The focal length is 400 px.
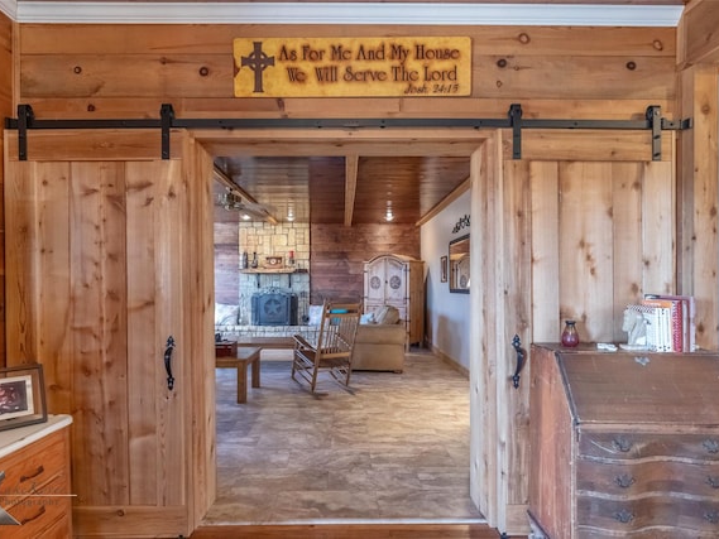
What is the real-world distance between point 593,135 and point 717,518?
1.63 metres

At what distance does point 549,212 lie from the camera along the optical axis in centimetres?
195

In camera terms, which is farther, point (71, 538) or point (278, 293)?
point (278, 293)

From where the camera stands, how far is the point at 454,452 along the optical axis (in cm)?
281

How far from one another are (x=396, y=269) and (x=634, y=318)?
5.07 metres

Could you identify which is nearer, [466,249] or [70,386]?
[70,386]

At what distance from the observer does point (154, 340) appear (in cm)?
186

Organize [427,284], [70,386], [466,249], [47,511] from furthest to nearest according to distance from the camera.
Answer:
1. [427,284]
2. [466,249]
3. [70,386]
4. [47,511]

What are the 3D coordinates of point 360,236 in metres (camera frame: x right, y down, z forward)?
(0.02, -0.66, 7.96)

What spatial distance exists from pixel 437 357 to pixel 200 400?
4.77 meters

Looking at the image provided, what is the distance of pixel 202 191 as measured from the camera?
6.52ft

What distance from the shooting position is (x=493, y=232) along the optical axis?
6.44ft

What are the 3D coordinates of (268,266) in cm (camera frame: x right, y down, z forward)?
(-182, -5, 788)

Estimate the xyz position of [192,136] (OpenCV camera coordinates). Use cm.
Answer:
(-81, -64, 190)

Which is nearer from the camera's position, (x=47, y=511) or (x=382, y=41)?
(x=47, y=511)

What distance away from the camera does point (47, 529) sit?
147 centimetres

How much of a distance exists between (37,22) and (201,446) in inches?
87.0

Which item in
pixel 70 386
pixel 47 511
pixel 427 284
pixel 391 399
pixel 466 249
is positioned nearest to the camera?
pixel 47 511

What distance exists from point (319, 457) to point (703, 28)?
314 cm

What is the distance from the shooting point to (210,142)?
6.39 feet

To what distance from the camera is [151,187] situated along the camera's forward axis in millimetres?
1864

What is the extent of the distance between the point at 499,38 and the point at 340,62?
0.78 metres

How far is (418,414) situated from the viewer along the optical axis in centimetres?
361
